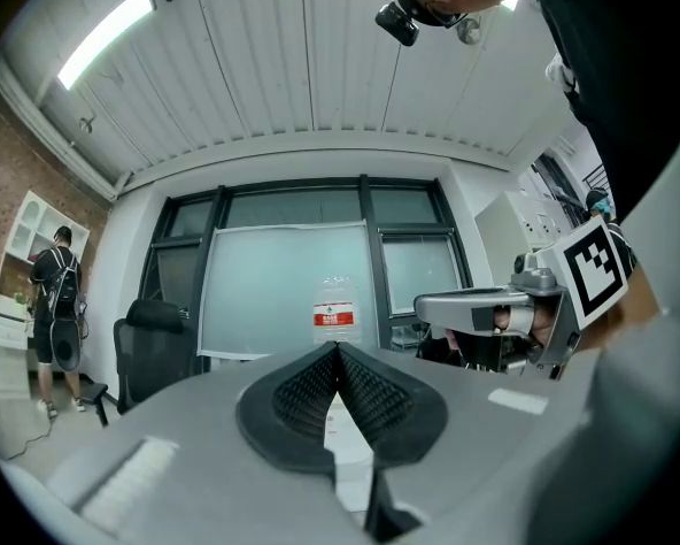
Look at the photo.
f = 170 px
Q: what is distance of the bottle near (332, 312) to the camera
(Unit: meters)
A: 0.75
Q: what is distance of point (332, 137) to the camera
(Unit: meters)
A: 1.41
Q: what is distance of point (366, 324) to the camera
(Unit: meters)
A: 1.38
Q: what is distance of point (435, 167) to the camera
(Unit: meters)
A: 1.59
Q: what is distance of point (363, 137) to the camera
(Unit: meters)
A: 1.44
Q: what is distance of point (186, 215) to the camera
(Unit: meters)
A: 1.62
